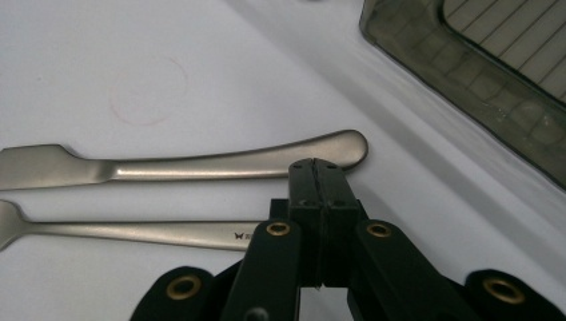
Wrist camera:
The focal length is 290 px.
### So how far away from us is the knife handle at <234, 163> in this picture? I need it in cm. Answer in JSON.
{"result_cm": 12.6}

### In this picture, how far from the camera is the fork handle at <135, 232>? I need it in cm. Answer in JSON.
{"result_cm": 12.0}

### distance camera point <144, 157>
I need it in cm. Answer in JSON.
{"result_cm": 13.1}

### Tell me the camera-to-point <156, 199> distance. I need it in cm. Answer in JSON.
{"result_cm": 12.4}

